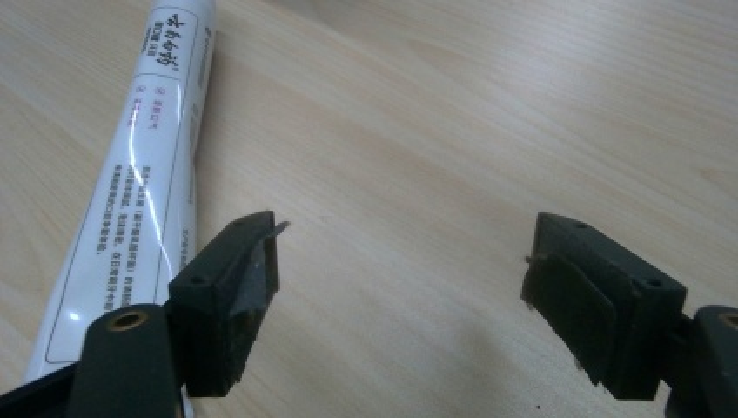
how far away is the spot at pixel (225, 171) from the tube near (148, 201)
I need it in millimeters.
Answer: 39 millimeters
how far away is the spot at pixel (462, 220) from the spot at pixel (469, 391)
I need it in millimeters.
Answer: 62 millimeters
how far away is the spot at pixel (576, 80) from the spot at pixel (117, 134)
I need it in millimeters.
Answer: 208 millimeters
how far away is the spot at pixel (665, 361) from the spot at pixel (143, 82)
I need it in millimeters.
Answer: 179 millimeters
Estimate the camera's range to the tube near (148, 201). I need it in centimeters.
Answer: 13 centimeters
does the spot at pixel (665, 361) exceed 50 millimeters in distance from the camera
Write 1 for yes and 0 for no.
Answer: 1
